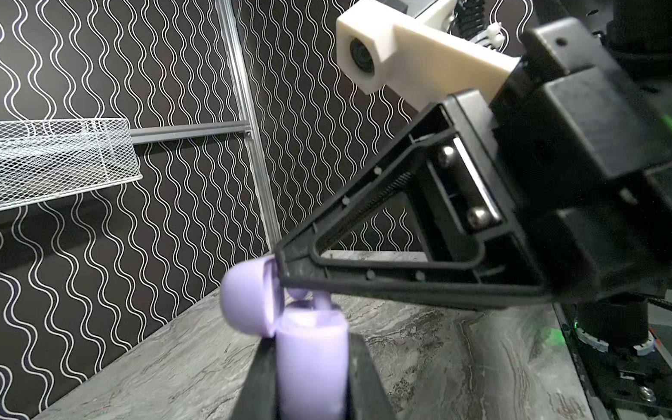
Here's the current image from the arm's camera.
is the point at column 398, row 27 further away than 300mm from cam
no

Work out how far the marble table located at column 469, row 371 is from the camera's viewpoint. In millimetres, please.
397mm

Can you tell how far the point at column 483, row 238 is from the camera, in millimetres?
89mm

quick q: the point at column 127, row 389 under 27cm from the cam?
no

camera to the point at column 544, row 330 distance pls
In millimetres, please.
440mm

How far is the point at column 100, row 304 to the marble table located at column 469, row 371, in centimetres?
66.0cm

